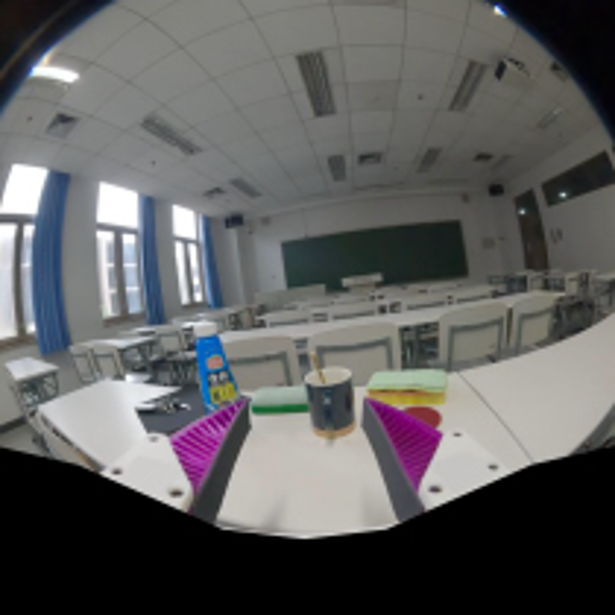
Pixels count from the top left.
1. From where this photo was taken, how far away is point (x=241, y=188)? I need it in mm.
The camera is 4430 mm from point (x=241, y=188).
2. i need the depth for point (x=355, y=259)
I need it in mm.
Looks like 5728 mm.
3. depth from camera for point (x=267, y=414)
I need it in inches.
I'd say 19.5 in.
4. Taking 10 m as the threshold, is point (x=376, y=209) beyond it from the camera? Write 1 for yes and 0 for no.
0
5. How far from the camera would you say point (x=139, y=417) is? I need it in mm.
I'd say 477 mm.
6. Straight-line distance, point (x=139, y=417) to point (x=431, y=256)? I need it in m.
6.182 m
